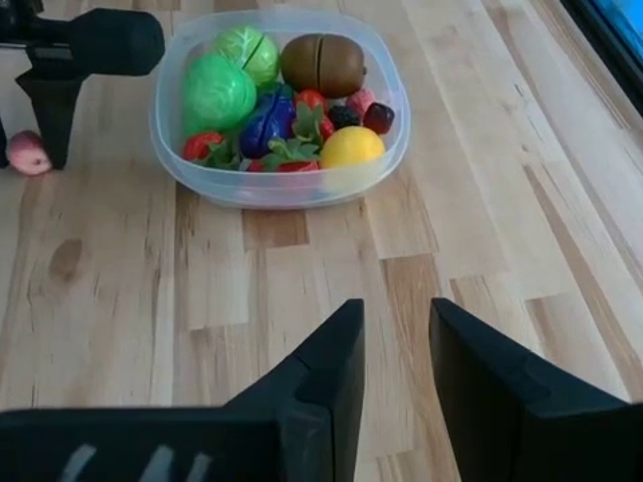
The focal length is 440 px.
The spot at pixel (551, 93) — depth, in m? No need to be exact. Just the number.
0.39

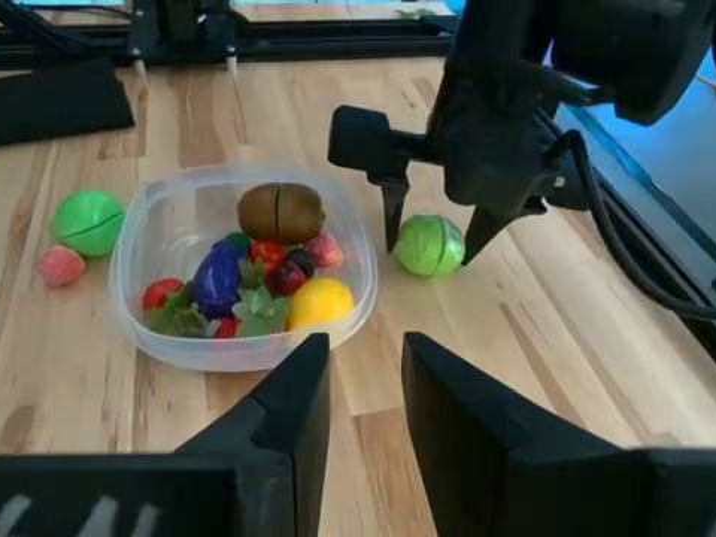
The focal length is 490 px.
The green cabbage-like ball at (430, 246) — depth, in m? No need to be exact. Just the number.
0.37

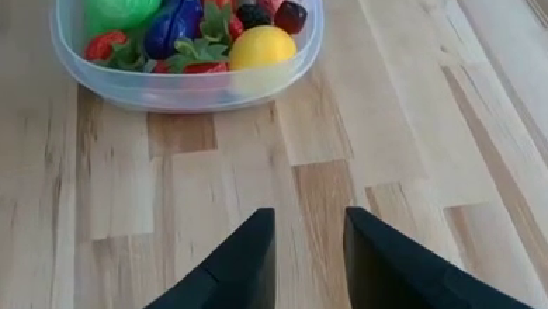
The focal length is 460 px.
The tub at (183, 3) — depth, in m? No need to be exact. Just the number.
0.30

